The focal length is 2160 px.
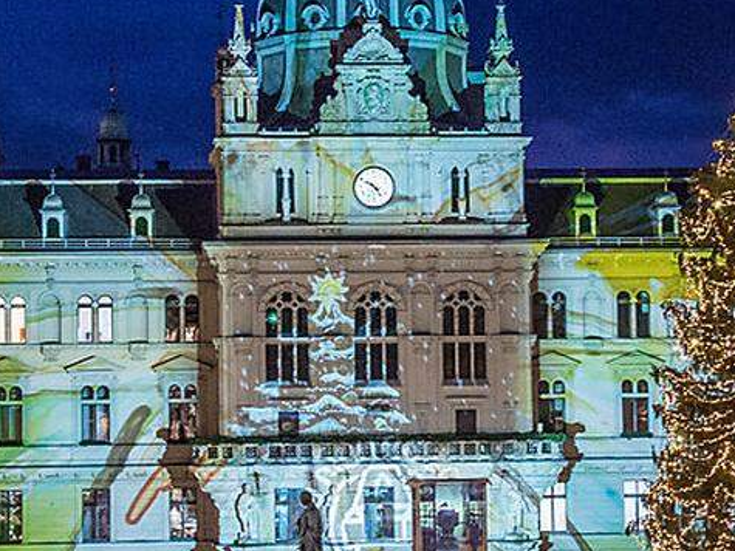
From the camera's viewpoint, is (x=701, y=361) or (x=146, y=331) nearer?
(x=701, y=361)

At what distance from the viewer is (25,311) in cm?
7647

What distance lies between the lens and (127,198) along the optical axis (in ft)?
262

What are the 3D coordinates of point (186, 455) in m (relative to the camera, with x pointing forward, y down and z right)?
(75.73, 6.34, -6.37)

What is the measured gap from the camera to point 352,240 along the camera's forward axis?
7459 centimetres

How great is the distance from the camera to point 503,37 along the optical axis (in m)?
75.8

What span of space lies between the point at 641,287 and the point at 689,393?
31869mm

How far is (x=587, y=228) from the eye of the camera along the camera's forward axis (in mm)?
79475

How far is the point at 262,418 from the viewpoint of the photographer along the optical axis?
2922 inches

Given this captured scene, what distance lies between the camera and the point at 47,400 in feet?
250

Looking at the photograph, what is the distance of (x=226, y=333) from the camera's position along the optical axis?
74133mm

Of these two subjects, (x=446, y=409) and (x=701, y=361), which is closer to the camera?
(x=701, y=361)

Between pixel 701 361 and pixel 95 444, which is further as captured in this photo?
pixel 95 444

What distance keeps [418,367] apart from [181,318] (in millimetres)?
8844

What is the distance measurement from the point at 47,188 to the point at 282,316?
10.8 meters

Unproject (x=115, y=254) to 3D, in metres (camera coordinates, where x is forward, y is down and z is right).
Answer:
(76.53, -0.74, -8.95)

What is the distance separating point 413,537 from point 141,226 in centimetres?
1534

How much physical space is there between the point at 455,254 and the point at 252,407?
28.9ft

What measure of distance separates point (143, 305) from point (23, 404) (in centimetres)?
547

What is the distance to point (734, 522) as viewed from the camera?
4700cm

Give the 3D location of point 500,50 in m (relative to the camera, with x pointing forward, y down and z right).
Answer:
(75.37, -7.84, 4.64)
